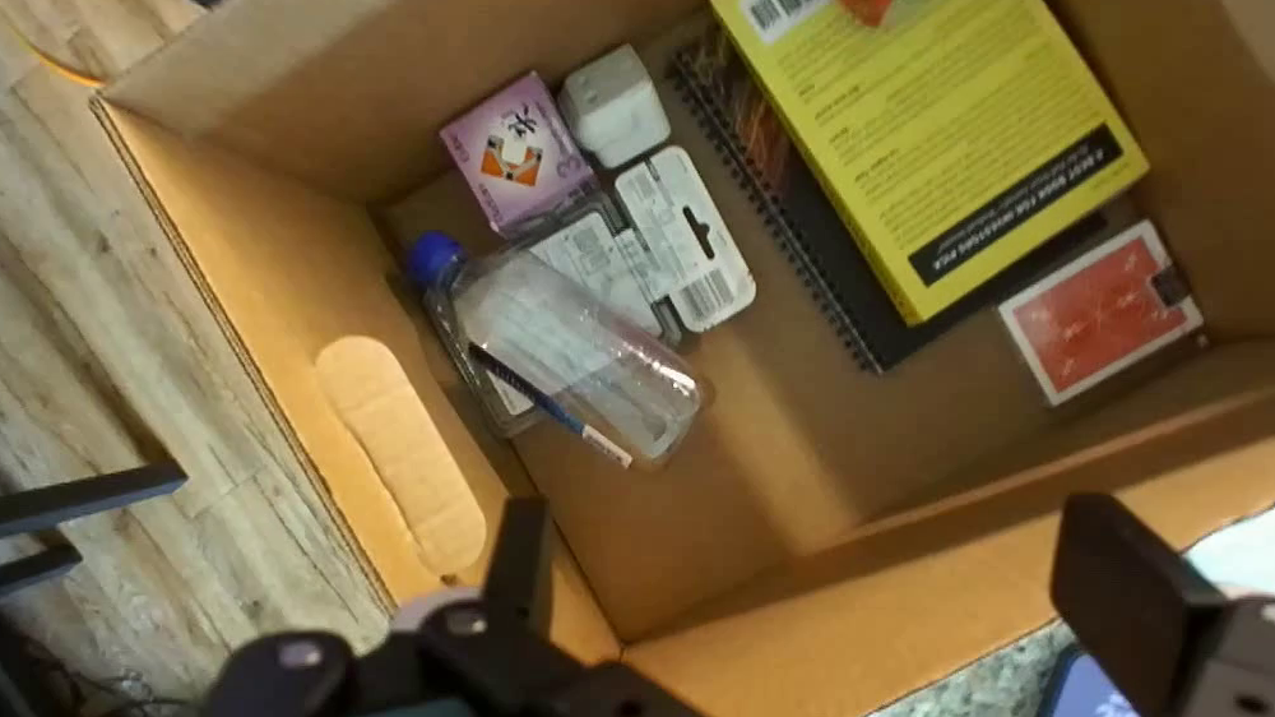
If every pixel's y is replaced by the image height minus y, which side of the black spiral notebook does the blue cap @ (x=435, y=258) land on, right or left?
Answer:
left
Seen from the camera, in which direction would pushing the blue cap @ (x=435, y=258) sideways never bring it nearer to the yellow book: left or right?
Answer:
left
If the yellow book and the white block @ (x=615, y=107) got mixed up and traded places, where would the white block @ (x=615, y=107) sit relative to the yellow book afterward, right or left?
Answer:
right
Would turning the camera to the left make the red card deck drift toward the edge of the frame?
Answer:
yes
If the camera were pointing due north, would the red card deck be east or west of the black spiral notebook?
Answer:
east
